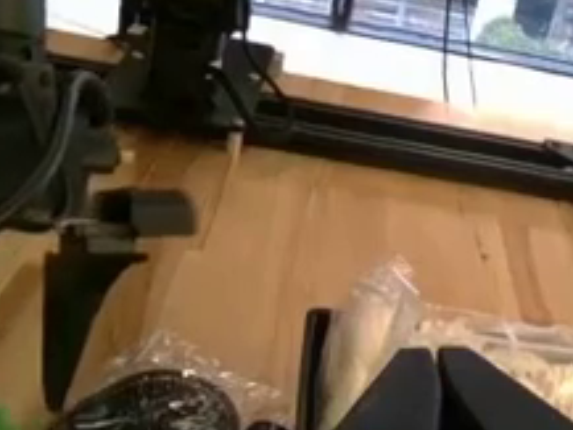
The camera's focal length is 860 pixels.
Please compute the straight-line distance between point <196, 156> and point <439, 9>. Use centimetres. Round it.
304 cm
Work out how far point <233, 402> is from the camera's viewpoint. Use centimetres. Round it.
44 cm
Out of point <46, 428> and point <249, 130>, which one is the farther away?
point <249, 130>
